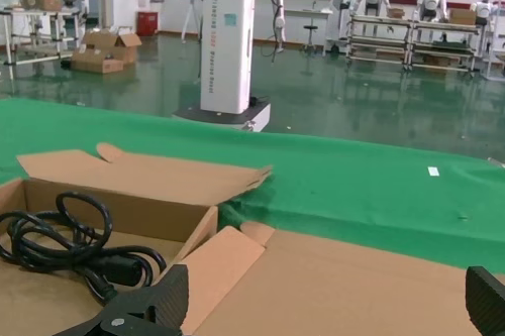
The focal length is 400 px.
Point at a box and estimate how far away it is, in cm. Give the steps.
Pixel: (460, 17)
Endpoints: (449, 15), (474, 18)
Size in the image = √((474 − 449)² + (18 − 15)²) = 25 px
Physical size ≈ 37.2 cm
Distance = focal length × physical size ÷ size in the image = 400 × 37.2 ÷ 25 = 595.2 cm
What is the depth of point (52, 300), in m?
0.353
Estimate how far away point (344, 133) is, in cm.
323.0
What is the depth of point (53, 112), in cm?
85.5
